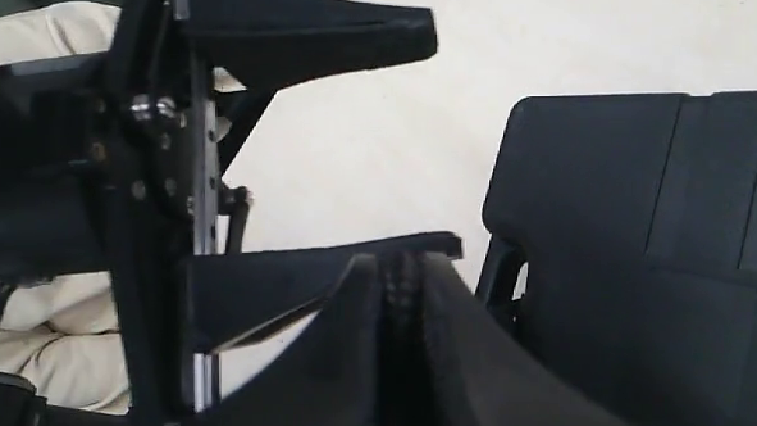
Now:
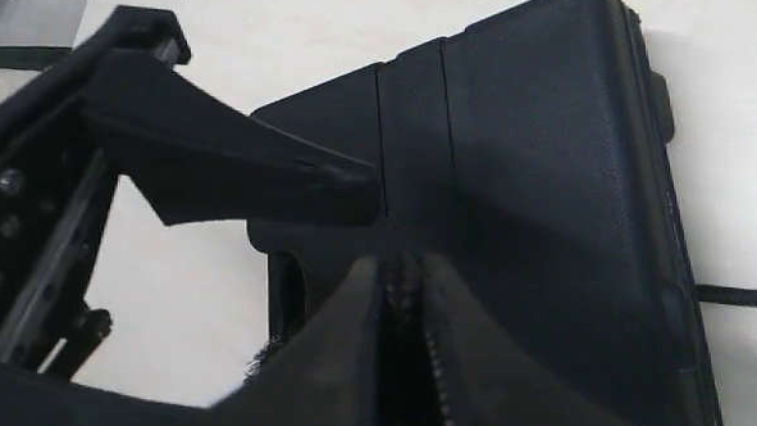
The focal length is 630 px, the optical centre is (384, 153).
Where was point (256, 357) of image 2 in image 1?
hidden
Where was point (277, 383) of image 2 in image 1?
on the gripper
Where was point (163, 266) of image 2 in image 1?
[363, 234]
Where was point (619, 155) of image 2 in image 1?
out of view
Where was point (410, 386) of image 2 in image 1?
on the gripper
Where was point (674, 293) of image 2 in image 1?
out of view
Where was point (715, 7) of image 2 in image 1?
out of view
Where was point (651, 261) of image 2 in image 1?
out of view
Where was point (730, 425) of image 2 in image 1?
out of view
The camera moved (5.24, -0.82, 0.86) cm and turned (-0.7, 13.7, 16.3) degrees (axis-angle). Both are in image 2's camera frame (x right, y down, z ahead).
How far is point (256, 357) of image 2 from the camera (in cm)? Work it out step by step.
Match in image 1: hidden, so can't triangulate
Depth by eye ≈ 40.7 cm
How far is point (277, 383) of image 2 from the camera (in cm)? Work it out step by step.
Match in image 1: it moves with the camera, so can't triangulate
Depth by eye ≈ 7.1 cm
